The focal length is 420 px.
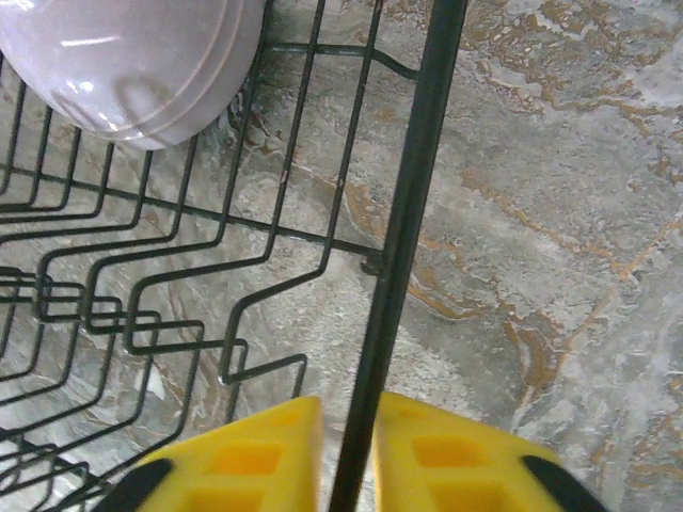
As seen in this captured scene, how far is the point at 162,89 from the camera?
0.519 feet

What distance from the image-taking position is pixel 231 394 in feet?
0.700

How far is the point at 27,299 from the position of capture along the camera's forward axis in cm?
25.4

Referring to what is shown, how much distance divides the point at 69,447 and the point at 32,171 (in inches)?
6.80

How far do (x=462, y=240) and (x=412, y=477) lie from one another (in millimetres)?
132

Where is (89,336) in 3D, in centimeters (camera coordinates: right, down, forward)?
(-15.2, 4.8, 24.8)

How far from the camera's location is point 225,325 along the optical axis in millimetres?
215

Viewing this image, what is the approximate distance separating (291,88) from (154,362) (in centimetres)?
16.5

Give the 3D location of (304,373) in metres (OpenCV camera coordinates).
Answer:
(-0.018, 0.056, 0.200)

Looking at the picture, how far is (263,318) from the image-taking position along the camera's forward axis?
20.9cm

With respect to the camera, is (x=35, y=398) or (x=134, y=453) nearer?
(x=134, y=453)

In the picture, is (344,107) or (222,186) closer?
(344,107)

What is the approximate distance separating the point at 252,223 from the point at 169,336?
0.263 feet

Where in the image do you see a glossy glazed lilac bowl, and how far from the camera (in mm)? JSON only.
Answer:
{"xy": [129, 59], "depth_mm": 147}

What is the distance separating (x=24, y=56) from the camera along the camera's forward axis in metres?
0.151

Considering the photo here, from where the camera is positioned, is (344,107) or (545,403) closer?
(545,403)

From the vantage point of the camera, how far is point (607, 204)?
0.525 feet

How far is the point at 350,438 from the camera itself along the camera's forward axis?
7.9 centimetres
